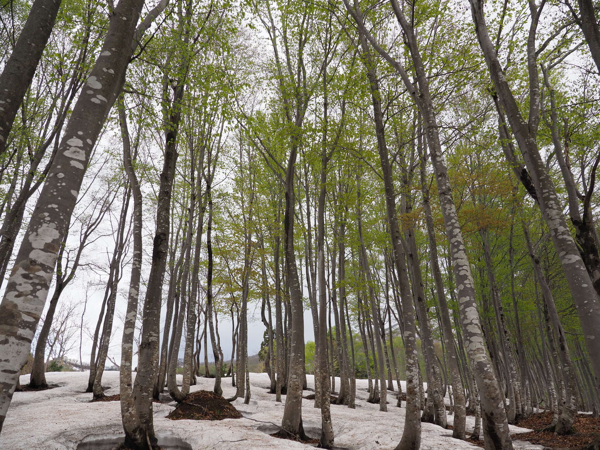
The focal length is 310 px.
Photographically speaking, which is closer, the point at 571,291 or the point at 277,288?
the point at 571,291

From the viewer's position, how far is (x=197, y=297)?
19.3m

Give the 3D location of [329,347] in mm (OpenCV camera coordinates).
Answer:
(2077, 8542, 21516)

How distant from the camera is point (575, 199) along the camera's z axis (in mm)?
5816

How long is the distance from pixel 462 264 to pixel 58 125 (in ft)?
32.7

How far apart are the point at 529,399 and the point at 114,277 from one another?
2007 centimetres

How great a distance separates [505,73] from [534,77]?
3.74 meters

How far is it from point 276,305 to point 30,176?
35.7 ft

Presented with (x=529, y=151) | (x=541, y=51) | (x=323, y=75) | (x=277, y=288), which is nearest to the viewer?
(x=529, y=151)

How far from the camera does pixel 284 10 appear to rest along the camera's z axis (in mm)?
9195

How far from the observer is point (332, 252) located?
1539 centimetres

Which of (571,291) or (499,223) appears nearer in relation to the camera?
(571,291)

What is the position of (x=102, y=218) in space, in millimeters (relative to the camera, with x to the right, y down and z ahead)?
(-9422, -329, 14711)

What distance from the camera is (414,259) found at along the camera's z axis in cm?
923

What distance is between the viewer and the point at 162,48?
6.58 m

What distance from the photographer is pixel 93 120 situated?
9.37 ft

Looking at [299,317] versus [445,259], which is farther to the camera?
[445,259]

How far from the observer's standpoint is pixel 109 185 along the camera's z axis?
15203 mm

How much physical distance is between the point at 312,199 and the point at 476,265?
8645 millimetres

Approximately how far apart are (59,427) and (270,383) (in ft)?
47.8

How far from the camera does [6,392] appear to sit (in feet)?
6.61

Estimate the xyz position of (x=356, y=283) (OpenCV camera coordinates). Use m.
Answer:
(2.04, 2.13, 11.19)

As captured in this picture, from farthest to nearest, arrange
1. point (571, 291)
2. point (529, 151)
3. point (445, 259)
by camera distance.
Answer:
point (445, 259) → point (529, 151) → point (571, 291)
